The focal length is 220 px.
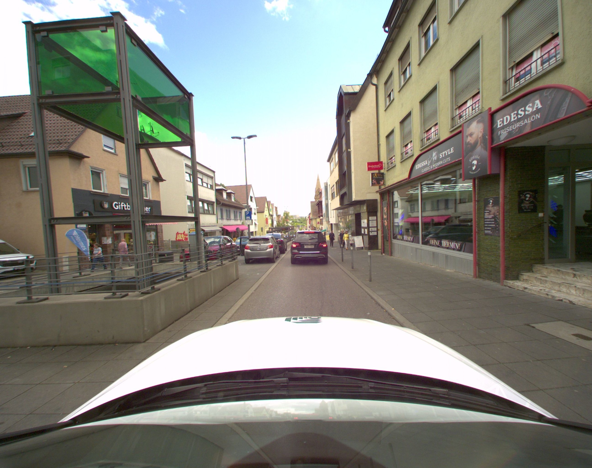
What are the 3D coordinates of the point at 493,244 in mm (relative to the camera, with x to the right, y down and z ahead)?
(4750, 286, 5444)

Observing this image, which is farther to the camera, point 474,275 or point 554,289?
point 474,275

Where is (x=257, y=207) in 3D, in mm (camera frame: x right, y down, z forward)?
(-10735, -6180, 55899)

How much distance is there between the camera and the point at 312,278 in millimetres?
7535

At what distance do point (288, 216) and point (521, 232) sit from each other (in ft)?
164

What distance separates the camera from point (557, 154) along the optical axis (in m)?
5.73

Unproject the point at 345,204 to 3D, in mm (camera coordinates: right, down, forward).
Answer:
(4114, -2513, 19994)

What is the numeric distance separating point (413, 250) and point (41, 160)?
1127 cm

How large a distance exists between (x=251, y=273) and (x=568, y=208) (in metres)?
9.05

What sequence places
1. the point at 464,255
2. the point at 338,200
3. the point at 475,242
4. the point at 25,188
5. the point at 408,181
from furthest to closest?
the point at 338,200 > the point at 25,188 > the point at 408,181 > the point at 464,255 > the point at 475,242

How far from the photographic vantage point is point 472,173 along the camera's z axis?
18.0 feet

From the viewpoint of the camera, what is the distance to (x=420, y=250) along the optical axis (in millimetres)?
8915

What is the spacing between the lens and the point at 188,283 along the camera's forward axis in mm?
4394

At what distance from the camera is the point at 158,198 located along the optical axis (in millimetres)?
19057

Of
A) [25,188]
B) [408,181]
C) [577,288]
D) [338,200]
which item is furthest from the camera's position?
[338,200]

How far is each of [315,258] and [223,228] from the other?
87.8 ft

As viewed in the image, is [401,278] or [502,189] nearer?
[502,189]

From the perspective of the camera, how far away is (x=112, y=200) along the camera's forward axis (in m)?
14.4

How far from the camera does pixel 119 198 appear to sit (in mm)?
14983

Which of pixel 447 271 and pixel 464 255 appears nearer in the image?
pixel 464 255

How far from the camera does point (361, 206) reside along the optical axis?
682 inches

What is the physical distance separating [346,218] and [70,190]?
68.8 feet

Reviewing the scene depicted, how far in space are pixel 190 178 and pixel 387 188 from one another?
29.0 feet
